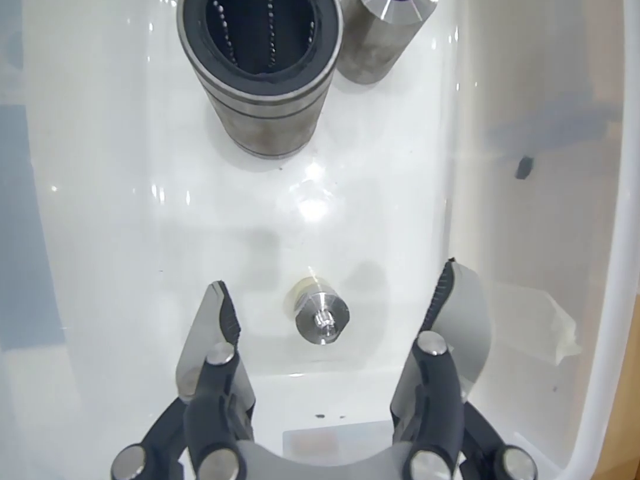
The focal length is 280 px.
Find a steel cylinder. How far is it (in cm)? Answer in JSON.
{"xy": [259, 42], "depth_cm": 11.3}
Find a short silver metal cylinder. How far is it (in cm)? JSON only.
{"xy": [382, 11], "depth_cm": 10.6}
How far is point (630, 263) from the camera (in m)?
0.090
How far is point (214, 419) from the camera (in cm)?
6.9
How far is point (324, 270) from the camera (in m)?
0.170
